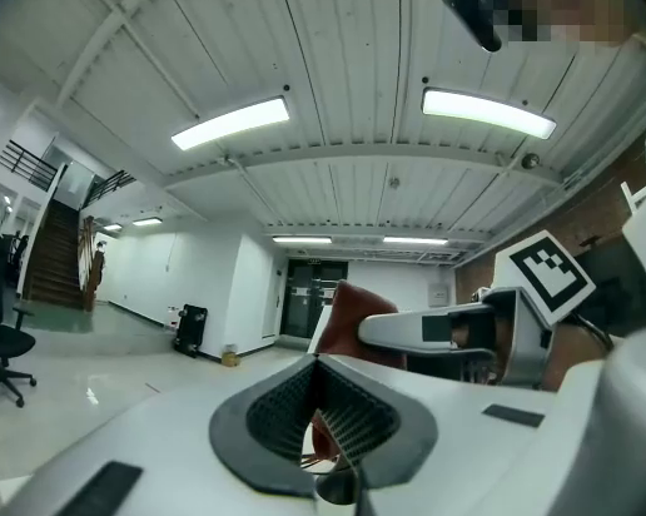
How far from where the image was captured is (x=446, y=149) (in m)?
1.730

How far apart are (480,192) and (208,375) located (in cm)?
482.1

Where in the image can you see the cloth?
[342, 316]

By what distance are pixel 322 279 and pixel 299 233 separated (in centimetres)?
176.8

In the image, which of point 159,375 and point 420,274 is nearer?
point 159,375

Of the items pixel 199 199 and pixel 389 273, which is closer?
pixel 199 199

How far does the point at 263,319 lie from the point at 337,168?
3.628 m

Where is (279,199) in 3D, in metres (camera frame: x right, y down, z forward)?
(-0.745, -1.019, 3.140)

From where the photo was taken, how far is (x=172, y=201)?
281.8 cm

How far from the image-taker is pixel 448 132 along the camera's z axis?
156.2 cm

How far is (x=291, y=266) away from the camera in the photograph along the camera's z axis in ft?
17.958

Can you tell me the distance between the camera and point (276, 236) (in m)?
3.680

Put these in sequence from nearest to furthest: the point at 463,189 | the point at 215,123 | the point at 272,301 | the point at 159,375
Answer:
the point at 215,123 < the point at 159,375 < the point at 463,189 < the point at 272,301

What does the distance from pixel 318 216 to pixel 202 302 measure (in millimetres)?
2770

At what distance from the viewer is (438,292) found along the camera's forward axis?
465.4 cm

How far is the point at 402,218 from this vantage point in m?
3.383

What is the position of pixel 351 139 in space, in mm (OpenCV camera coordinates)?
(321, -1310, 1884)

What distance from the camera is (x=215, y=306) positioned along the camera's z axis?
117.61 inches
